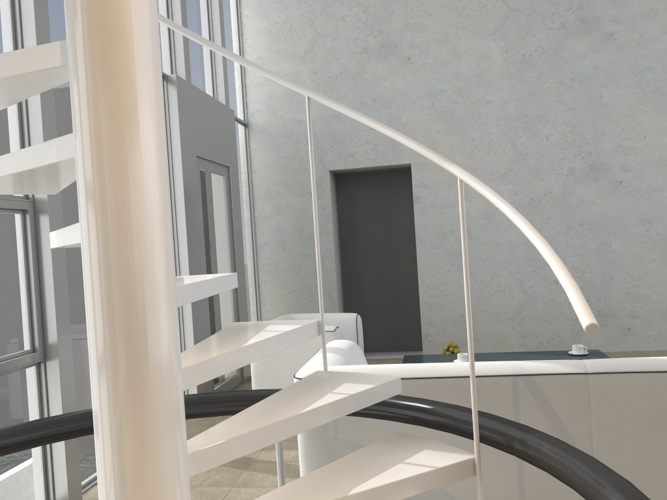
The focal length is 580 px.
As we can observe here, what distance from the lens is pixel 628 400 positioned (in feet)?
7.88

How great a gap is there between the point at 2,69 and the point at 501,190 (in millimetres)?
5344

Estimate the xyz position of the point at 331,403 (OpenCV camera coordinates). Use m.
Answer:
(-0.01, 0.48, 1.80)

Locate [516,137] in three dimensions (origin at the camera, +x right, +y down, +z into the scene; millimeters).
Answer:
(1909, -1181, 6034)

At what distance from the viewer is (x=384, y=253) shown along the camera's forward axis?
6.65 m

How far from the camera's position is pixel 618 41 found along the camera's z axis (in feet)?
19.2

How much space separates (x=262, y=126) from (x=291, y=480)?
4.28 m

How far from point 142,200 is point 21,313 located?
2.01m

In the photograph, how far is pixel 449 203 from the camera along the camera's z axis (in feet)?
20.2

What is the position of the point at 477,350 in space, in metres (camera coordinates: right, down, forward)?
(1.54, 1.07, 6.15)

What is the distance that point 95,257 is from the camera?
1236mm

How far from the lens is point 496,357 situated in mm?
4182

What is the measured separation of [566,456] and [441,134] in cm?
500

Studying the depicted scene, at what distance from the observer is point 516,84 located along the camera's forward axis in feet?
19.8

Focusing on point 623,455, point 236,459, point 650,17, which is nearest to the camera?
point 623,455

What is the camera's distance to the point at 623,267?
5.88 meters

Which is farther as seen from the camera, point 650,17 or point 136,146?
point 650,17

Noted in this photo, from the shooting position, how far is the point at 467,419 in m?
1.92

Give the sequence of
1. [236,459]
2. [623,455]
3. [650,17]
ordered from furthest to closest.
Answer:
[650,17] > [236,459] > [623,455]

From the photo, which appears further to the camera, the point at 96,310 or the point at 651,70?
the point at 651,70

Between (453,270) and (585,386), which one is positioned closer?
(585,386)

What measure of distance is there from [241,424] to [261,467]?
6.40ft

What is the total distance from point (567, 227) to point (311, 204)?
2.71m
